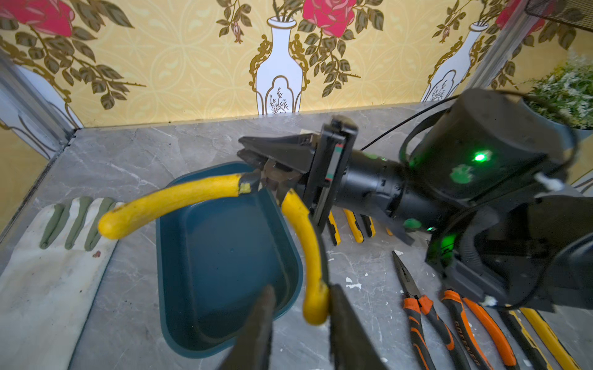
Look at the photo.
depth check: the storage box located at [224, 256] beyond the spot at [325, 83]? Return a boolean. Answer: False
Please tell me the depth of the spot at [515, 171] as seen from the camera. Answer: I'd say 12.6 cm.
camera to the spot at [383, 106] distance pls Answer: 66.1 cm.
